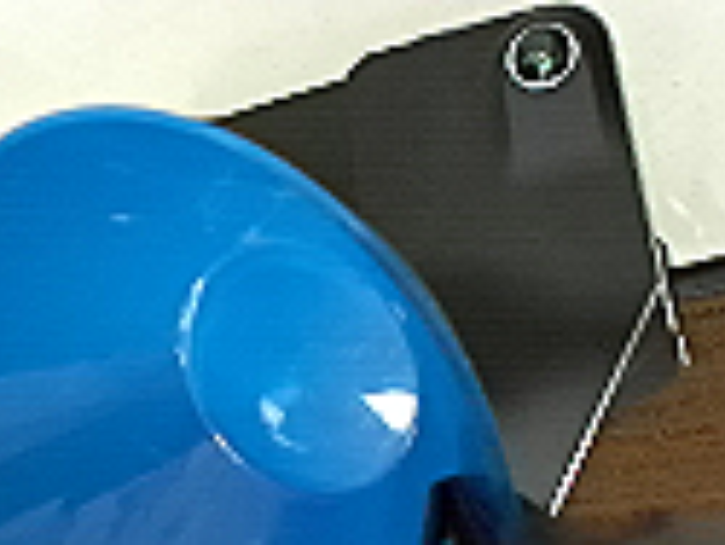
Operator: The bright blue bowl near [182, 350] is how far from the camera?
Options: 20cm | 36cm | 65cm
Robot: 20cm
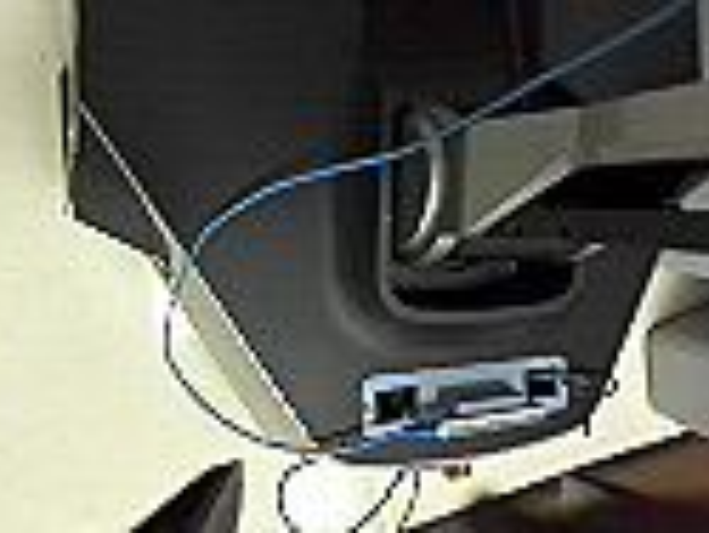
Operator: Pixel [42, 382] is how far from the camera?
Options: 31cm | 64cm
Robot: 64cm
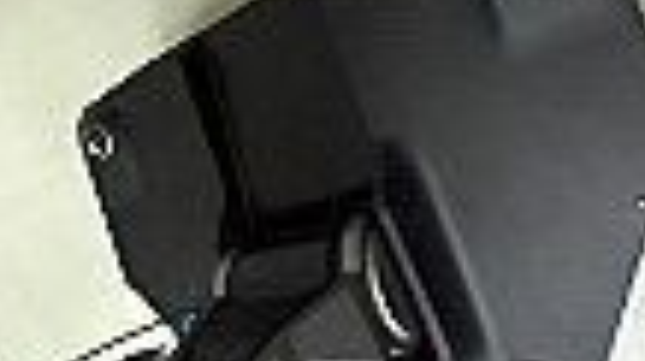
Operator: Pixel [429, 221] is how far from the camera?
Options: 19cm | 31cm | 50cm | 12cm
Robot: 50cm
